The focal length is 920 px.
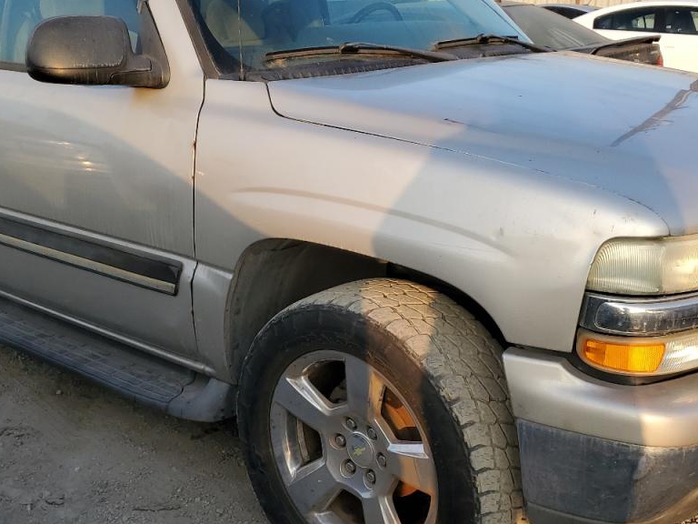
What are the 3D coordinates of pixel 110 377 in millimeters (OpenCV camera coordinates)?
(-781, 376, 3017)

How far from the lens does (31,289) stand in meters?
3.32

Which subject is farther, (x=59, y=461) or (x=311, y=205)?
(x=59, y=461)

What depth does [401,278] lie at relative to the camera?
8.36 feet

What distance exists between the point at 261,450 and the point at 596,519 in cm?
95

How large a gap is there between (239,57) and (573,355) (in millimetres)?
1317

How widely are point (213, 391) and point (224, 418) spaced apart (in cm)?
9

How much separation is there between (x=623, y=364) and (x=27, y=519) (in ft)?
6.37

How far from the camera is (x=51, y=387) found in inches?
152

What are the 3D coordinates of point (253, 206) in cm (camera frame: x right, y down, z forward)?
(-26, -15, 248)

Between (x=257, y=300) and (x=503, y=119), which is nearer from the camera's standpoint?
(x=503, y=119)

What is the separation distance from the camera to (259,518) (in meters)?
2.92

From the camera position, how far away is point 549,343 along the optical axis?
2.03 metres

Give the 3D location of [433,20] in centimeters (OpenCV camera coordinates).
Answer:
(30, -85, 324)

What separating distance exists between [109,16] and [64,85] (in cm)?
38

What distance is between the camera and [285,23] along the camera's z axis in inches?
112

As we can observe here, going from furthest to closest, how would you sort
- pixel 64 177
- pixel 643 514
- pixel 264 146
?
pixel 64 177
pixel 264 146
pixel 643 514

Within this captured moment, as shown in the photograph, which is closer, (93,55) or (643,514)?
(643,514)

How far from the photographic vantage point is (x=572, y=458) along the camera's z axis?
6.67 ft

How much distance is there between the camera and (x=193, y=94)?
2640mm

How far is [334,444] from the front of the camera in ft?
8.06

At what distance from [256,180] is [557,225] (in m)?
0.86

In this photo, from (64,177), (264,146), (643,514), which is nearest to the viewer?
(643,514)
